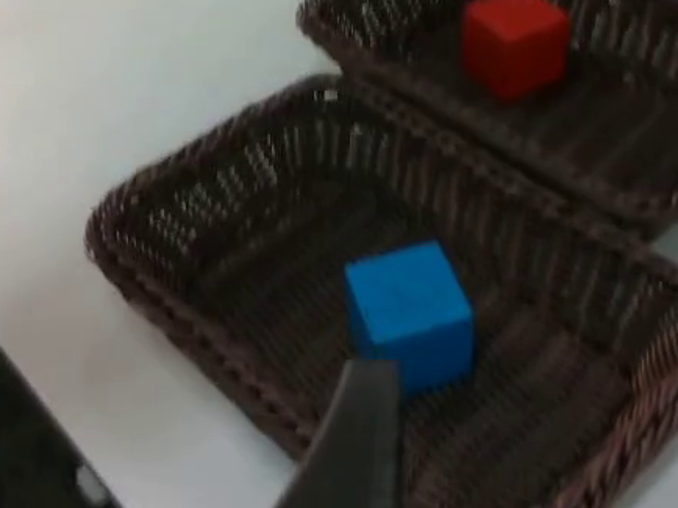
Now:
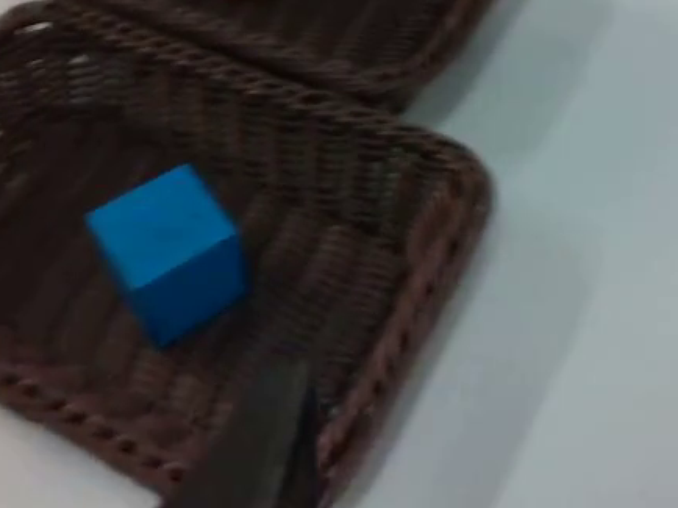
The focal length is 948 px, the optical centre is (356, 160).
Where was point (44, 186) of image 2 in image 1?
[304, 235]
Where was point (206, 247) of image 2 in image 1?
[446, 322]
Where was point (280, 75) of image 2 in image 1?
[539, 181]
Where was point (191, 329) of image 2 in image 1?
[411, 395]
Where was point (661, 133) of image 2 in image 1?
out of view
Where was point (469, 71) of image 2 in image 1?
out of view
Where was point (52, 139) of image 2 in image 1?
[318, 195]
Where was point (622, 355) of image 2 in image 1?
out of view
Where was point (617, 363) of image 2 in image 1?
out of view
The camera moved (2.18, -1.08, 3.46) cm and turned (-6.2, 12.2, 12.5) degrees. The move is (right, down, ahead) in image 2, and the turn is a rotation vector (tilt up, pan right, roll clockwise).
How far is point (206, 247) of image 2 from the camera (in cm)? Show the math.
Match in image 1: (446, 322)
Lens distortion: small
Corrected for the turn = (446, 322) rotated by (6.2, -12.2, -12.5) degrees = (266, 217)
Parallax in x = 266 - 206 = 60 px
Pixels from centre = 266 - 356 = -90 px
Depth = (focal length * move right - pixels from centre * move ahead) / parallax = (948 * 2.18 - (-90) * 3.46) / 60 = (2066.64 - (-311.4)) / 60 = 2378.04 / 60 = 39.6 cm
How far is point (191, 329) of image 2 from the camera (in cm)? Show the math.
Match in image 1: (411, 395)
Lens distortion: small
Corrected for the turn = (411, 395) rotated by (6.2, -12.2, -12.5) degrees = (248, 295)
Parallax in x = 248 - 191 = 57 px
Pixels from centre = 248 - 356 = -108 px
Depth = (focal length * move right - pixels from centre * move ahead) / parallax = (948 * 2.18 - (-108) * 3.46) / 57 = (2066.64 - (-373.68)) / 57 = 2440.32 / 57 = 42.8 cm
